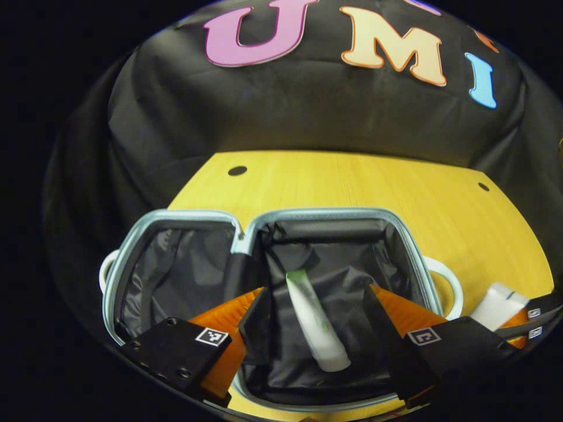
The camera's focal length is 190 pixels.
| the suitcase seen at column 324, row 212 depth from viewpoint (centimetres) | 27.0 |
| the table seen at column 470, row 223 distance from lens (centimetres) | 29.4 |
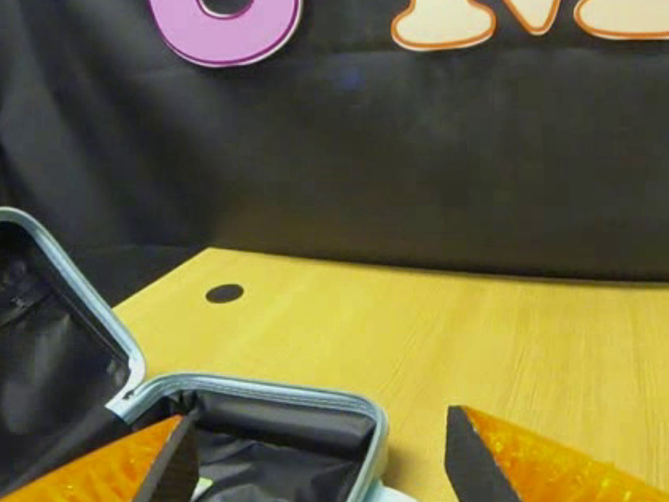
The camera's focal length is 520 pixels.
| the wooden table seen at column 601, row 369 depth from viewpoint (centimetres) | 48.2 |
| the surface at column 466, row 50 distance from lens (centimetres) | 54.7 |
